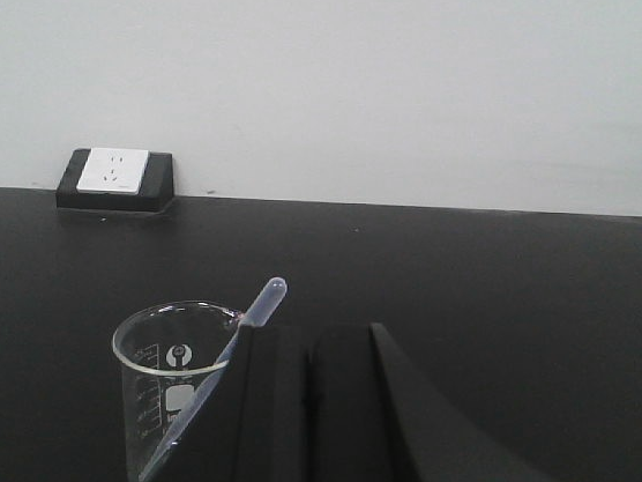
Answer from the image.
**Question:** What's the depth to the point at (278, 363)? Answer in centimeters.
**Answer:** 10.0 cm

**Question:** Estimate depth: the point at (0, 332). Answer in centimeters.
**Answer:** 47.9 cm

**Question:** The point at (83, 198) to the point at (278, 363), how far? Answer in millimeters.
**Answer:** 760 mm

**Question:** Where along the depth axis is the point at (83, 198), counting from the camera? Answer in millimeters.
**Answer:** 784 mm

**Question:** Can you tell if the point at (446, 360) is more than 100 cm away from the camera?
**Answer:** No

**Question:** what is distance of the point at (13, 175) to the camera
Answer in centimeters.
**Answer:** 85.5 cm

